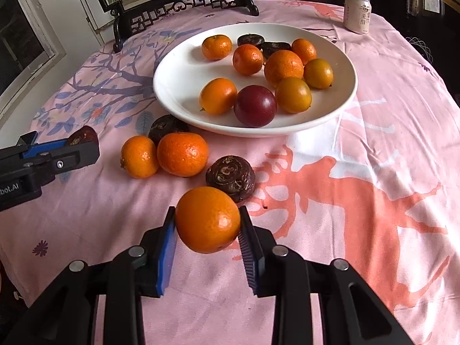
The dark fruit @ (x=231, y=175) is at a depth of 15.9 cm.
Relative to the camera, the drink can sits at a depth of 29.1 cm.
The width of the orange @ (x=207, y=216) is 3.3 cm.
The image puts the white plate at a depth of 27.5 cm.
